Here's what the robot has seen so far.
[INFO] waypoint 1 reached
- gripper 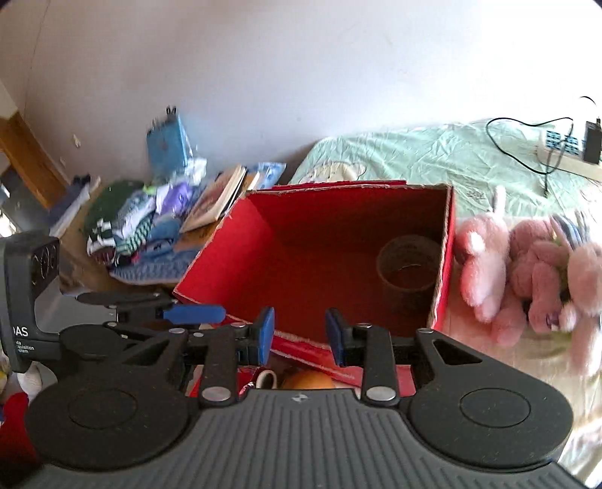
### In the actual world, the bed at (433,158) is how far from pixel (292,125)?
The straight-line distance between the bed at (433,158) and pixel (292,125) is 369 millimetres.

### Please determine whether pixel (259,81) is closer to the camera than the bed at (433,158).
No

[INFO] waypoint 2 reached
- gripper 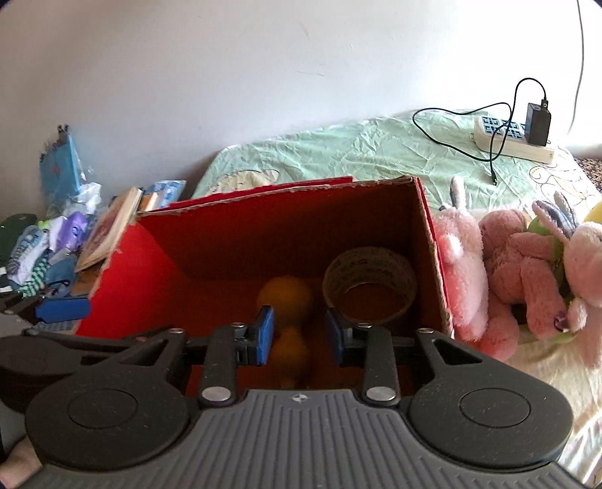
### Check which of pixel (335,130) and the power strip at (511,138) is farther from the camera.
As for pixel (335,130) and the power strip at (511,138), the farther away is pixel (335,130).

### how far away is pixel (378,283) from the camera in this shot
From where the picture was taken, pixel (378,283) is about 235 millimetres away.

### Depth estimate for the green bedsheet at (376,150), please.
The depth of the green bedsheet at (376,150) is 424 millimetres.

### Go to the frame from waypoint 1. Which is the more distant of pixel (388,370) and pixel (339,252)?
Ranking pixel (388,370) and pixel (339,252) by depth, the farther comes out as pixel (339,252).

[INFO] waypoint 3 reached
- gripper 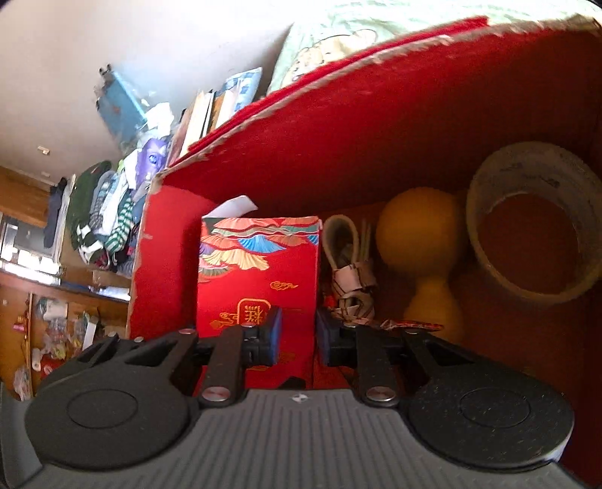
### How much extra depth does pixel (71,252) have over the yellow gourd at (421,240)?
From the viewpoint, pixel (71,252) is farther than the yellow gourd at (421,240) by approximately 660 millimetres.

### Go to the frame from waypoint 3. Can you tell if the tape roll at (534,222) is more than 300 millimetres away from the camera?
No

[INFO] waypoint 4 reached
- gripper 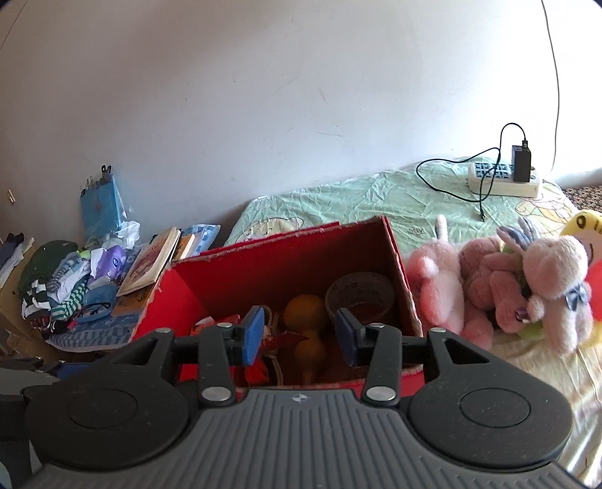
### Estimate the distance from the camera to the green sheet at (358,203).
The green sheet at (358,203) appears at a camera distance of 555 millimetres.

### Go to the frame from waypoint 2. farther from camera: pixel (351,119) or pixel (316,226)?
From the camera's viewpoint, the farther of pixel (351,119) and pixel (316,226) is pixel (351,119).

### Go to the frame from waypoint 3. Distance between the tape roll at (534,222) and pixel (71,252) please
The Euclidean distance from the tape roll at (534,222) to pixel (71,252) measures 1216 millimetres.

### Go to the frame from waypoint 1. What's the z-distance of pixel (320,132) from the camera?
Pixel (320,132) sits 655 millimetres from the camera.

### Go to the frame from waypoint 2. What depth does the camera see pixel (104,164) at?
From where the picture was taken, pixel (104,164) is about 569 millimetres away.

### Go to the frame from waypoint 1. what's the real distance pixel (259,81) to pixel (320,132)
The real-world distance between pixel (259,81) and pixel (320,132) is approximately 203 millimetres.

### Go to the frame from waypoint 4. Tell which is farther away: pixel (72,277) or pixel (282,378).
Of the pair pixel (72,277) and pixel (282,378), the one farther out is pixel (72,277).

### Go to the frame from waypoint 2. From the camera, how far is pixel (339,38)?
Pixel (339,38) is at a depth of 394 millimetres.

